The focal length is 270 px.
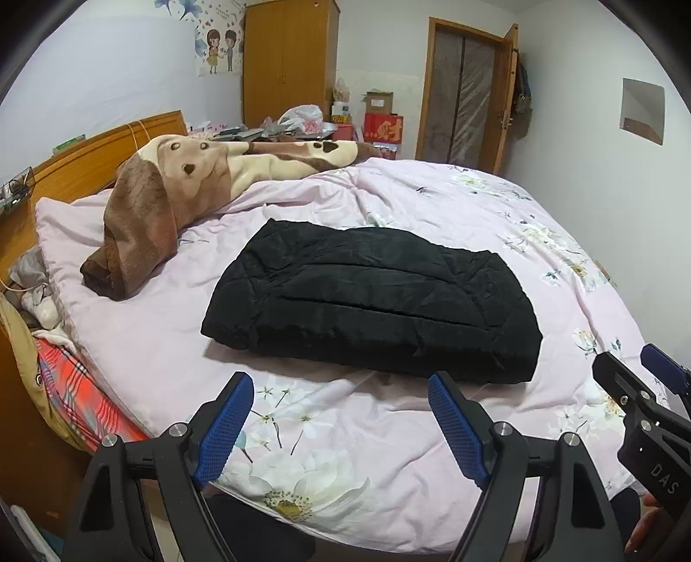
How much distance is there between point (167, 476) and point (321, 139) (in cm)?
218.9

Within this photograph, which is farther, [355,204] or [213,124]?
[213,124]

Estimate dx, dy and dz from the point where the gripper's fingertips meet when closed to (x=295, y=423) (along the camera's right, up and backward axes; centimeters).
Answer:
(-5.6, -11.2, -16.7)

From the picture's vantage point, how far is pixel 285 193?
78.3cm

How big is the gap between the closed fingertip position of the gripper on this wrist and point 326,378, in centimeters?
23.8

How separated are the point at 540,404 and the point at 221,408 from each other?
456mm

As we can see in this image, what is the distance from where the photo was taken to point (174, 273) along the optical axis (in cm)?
53.4

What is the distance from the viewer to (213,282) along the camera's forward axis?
526 mm

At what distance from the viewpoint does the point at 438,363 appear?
315 millimetres

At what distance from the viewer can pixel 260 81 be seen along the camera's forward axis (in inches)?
69.31

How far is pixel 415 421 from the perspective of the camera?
1.058ft

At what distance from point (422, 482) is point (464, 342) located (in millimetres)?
183

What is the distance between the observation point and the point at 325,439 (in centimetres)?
28.6

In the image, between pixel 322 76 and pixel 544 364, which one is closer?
pixel 544 364

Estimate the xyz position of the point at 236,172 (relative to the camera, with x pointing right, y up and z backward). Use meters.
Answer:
(-0.340, 0.422, -0.743)

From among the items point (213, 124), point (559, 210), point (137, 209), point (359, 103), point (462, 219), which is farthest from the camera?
point (359, 103)

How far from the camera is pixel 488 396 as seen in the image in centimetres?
33.4

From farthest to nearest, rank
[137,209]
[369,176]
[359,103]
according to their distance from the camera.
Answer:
[359,103]
[369,176]
[137,209]

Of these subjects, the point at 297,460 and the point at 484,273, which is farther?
the point at 484,273

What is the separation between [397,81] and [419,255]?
111.44 inches

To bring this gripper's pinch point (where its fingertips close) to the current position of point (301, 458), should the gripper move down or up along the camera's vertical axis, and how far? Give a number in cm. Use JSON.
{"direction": "down", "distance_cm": 14.2}

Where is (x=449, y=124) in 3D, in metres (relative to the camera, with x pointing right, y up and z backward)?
(1.297, 2.140, -2.468)

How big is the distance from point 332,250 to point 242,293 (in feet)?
0.519

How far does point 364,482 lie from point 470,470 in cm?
23.2

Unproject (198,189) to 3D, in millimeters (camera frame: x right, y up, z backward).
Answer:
(-414, 328, -638)

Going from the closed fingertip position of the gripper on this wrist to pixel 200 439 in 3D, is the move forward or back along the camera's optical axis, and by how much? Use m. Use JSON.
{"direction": "back", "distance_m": 0.062}

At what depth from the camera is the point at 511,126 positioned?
6.453ft
